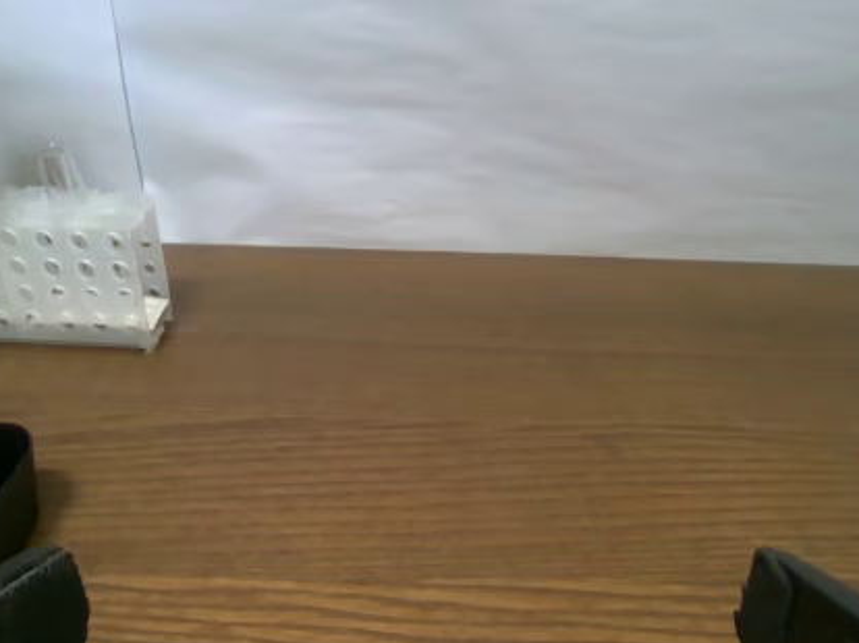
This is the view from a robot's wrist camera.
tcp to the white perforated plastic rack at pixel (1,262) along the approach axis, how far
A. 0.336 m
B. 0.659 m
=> A.
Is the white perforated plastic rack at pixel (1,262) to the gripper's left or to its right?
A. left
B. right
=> A.
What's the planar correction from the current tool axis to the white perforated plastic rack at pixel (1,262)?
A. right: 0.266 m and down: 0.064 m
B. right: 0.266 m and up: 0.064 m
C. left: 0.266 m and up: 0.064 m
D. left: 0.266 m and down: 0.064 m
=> D.
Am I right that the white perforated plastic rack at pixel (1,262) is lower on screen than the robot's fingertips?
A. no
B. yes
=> A.
